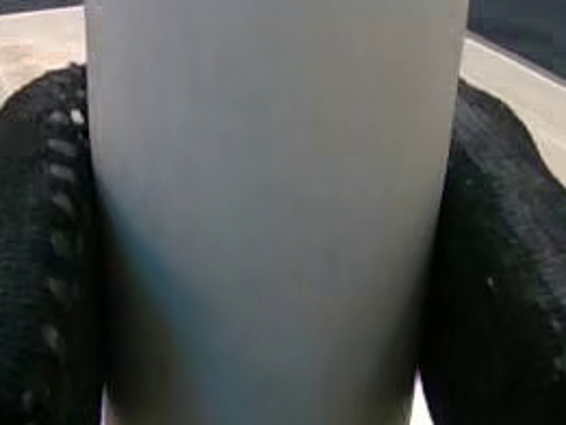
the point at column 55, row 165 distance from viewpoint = 7.3 centimeters
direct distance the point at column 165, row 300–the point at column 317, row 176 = 1.7 centimeters
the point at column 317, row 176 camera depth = 6.6 centimeters
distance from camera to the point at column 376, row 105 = 6.5 centimeters
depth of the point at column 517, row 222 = 7.0 centimeters
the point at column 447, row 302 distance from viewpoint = 7.8 centimeters
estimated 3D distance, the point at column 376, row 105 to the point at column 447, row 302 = 2.1 centimeters
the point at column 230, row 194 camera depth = 6.7 centimeters
